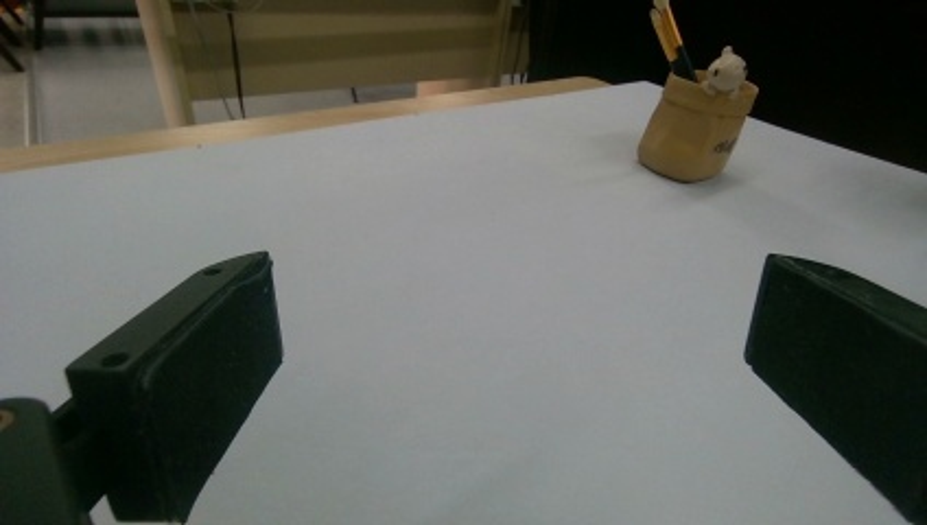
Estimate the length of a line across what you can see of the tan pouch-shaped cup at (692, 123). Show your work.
Actual size ≈ 7.1 cm
Opposite edges: (657, 107), (735, 142)
Apparent size = √((735 − 657)² + (142 − 107)²) = 85 px
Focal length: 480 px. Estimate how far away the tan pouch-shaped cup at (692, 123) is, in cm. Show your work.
Depth = focal length × actual size / apparent size = 480 × 7.1 / 85 = 40.1 cm
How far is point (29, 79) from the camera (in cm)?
229.3
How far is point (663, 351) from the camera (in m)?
0.235
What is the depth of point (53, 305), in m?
0.214
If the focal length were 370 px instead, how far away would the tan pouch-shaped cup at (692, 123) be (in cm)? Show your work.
Depth = focal length × actual size / apparent size = 370 × 7.1 / 85 = 30.9 cm
